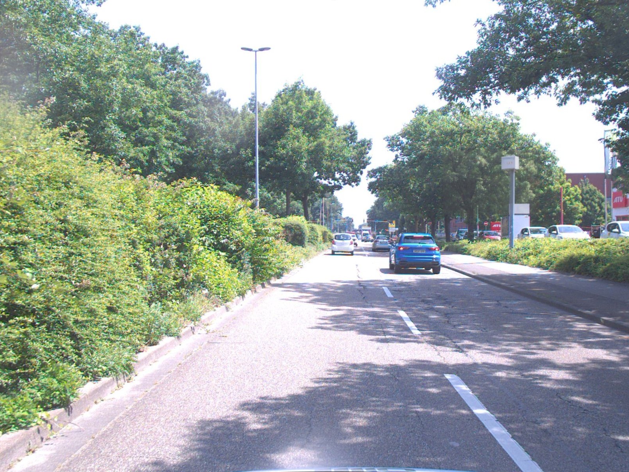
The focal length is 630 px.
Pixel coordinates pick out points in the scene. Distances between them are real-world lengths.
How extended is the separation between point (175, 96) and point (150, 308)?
42.5 meters

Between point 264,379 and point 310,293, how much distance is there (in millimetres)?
9613

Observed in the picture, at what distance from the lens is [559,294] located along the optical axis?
602 inches

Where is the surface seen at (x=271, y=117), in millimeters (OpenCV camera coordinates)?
(-3307, -8752, 49268)

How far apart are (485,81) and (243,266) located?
24.2ft

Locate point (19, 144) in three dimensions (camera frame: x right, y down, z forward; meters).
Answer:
(-2.53, -0.75, 5.51)

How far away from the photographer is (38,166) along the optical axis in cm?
570

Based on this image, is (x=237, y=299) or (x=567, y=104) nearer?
(x=237, y=299)

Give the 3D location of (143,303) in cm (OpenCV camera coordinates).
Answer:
(-209, 79, 781)

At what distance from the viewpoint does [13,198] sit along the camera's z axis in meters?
4.88

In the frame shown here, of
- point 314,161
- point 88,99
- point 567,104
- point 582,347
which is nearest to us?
point 582,347

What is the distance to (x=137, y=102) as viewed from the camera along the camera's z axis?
3319 centimetres

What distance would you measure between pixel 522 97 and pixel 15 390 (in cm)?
2021

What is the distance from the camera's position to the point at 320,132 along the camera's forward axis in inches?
1904

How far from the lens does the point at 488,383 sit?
6.64 m

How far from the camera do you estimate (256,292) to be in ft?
53.6

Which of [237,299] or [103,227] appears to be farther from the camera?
[237,299]

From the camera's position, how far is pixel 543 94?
22.5 m

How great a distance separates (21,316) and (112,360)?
1697 mm

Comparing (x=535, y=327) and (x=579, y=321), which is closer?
(x=535, y=327)

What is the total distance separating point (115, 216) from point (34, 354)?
9.16ft

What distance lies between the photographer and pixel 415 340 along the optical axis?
9.40 meters

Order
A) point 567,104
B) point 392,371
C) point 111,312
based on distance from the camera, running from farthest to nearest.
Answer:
point 567,104, point 392,371, point 111,312
